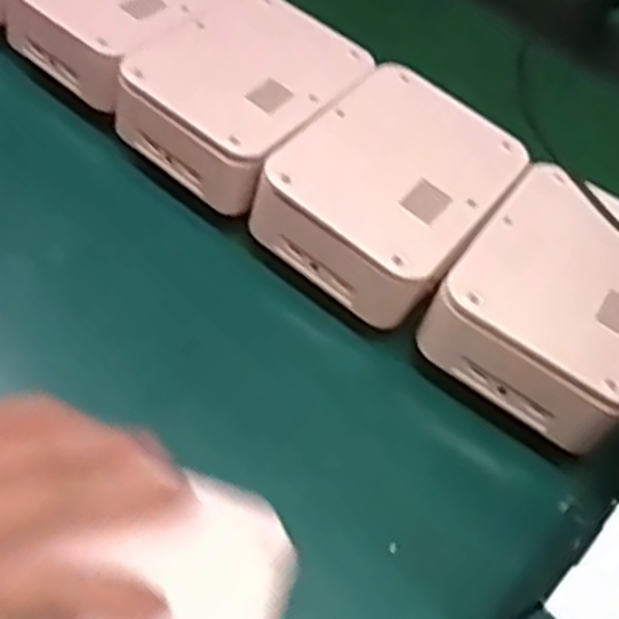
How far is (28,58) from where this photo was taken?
0.507m

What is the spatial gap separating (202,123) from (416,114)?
11.7cm

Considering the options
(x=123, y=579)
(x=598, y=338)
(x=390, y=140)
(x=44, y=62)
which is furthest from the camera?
(x=44, y=62)

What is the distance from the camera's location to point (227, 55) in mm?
473

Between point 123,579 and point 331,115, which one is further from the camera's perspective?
point 331,115

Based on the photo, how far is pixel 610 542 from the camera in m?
0.341

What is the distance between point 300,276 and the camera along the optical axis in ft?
1.513

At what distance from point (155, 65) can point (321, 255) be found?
0.456 ft

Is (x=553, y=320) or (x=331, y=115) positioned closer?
(x=553, y=320)

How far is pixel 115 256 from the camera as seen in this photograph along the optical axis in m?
0.525

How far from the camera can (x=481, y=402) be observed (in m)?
0.440

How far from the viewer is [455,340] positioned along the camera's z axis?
42.4 centimetres

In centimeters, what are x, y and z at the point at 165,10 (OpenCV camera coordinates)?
(-8.3, -17.3, 49.1)

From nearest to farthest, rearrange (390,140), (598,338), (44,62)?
1. (598,338)
2. (390,140)
3. (44,62)

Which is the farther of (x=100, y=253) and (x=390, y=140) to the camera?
(x=100, y=253)

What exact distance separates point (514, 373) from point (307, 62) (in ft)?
0.667

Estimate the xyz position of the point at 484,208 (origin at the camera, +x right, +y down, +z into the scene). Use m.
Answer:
(0.086, -0.051, 0.447)

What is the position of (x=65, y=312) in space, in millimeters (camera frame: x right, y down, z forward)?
(-159, 2, 559)

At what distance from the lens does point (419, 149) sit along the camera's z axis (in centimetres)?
46.1

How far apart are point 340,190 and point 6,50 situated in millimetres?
259

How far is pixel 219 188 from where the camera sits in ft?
1.507

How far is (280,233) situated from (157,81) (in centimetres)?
10.7

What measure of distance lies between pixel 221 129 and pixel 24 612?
0.800 ft
